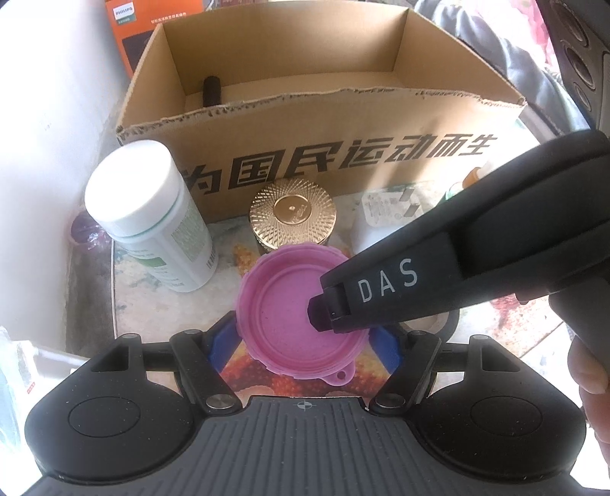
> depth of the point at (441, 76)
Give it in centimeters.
Depth: 24.7 cm.
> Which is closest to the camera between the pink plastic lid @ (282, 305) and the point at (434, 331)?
Closer: the pink plastic lid @ (282, 305)
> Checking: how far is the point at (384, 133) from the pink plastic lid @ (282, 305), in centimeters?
Best guess: 12.5 cm.
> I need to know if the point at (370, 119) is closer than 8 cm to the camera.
No.
